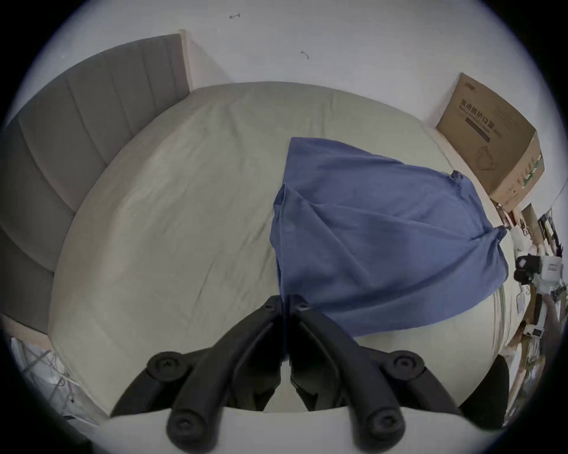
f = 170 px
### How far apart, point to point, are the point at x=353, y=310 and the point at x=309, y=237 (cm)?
Close to 10.0 centimetres.

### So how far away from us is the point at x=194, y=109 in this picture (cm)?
Roughly 41.6 centimetres from the viewpoint.

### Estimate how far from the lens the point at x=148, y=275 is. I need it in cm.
15.7 centimetres.

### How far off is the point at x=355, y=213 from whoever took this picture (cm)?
The depth is 22.1 centimetres.

